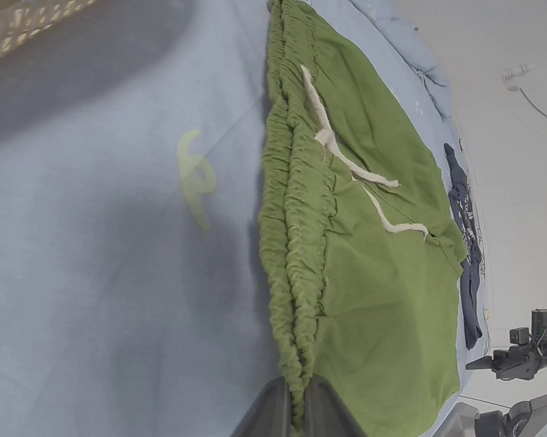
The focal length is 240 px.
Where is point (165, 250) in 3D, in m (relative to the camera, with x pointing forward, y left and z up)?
(0.102, 0.049, -0.013)

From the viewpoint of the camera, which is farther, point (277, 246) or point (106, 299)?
point (277, 246)

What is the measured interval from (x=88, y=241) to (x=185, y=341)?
0.197ft

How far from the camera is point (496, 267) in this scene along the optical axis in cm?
72.4

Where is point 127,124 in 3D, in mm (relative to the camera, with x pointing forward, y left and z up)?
(104, 71, 48)

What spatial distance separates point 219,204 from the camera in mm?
125

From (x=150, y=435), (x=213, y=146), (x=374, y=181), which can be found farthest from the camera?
(x=374, y=181)

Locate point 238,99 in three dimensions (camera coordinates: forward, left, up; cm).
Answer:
(15.1, 2.4, 8.0)

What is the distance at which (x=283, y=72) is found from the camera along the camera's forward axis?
149 millimetres

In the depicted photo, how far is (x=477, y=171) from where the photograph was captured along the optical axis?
35.69 inches

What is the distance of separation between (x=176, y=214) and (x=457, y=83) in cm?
173.1

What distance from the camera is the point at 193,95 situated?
132mm

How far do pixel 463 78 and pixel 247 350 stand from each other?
5.796 feet

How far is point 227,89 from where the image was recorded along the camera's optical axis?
0.485ft

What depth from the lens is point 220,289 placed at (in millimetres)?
112

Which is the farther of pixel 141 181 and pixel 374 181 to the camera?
pixel 374 181

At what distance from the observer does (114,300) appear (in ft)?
0.271

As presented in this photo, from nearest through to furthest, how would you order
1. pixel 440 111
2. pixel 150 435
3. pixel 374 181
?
pixel 150 435 < pixel 374 181 < pixel 440 111

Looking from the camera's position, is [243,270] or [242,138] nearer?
[243,270]

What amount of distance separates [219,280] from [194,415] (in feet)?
0.223

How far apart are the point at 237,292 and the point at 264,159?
2.87 inches

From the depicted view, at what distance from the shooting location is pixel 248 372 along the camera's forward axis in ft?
0.349
